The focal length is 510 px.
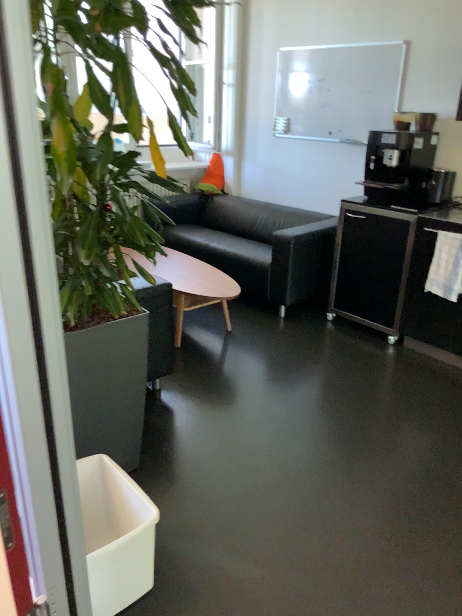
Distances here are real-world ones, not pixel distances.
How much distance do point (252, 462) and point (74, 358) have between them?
956 millimetres

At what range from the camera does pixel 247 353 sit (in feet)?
10.8

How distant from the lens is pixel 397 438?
2488mm

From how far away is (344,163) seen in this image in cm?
412

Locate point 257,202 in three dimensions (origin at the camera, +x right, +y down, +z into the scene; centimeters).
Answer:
(27, -96, 493)

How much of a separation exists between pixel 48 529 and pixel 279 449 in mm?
1463

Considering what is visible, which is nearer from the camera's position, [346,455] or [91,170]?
[91,170]

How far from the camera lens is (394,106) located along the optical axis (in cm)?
367

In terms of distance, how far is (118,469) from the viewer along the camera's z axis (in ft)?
6.05

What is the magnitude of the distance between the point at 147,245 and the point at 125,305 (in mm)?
232

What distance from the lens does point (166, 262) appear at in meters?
3.64

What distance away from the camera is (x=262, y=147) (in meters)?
4.74

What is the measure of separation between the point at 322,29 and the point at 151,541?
12.7 ft

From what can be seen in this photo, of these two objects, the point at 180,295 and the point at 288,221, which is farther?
the point at 288,221

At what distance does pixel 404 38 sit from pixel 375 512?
3.12 metres

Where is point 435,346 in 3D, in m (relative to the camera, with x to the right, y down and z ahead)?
(1.33, 0.29, 3.30)

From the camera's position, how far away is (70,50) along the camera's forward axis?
5.44 feet

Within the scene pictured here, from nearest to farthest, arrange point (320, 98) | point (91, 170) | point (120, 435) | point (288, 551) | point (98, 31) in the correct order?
point (98, 31) → point (91, 170) → point (288, 551) → point (120, 435) → point (320, 98)

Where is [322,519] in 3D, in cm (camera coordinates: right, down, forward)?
(36, 85, 198)

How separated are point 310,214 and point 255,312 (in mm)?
1150

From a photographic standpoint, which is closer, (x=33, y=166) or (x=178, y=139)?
(x=33, y=166)

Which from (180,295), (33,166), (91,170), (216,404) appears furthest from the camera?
(180,295)

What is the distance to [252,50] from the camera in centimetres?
454
